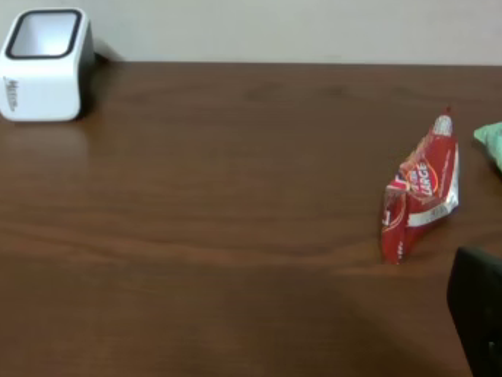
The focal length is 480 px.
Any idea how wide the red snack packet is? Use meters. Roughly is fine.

0.05 m

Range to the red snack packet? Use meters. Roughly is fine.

0.33 m

